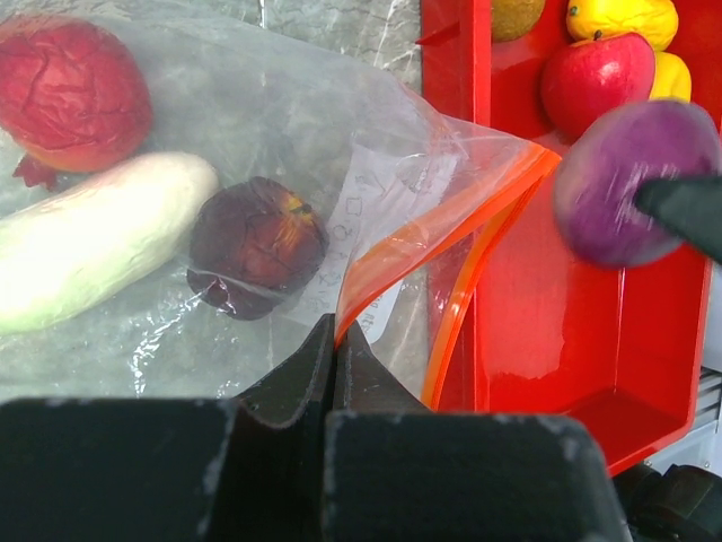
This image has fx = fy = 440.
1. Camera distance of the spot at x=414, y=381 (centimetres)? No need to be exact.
37 cm
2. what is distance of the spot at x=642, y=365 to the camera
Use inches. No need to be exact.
18 in
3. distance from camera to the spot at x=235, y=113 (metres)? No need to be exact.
0.27 m
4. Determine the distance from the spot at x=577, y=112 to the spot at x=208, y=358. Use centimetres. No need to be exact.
32 cm
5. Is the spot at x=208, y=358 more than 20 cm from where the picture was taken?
yes
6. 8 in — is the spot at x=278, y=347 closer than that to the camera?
no
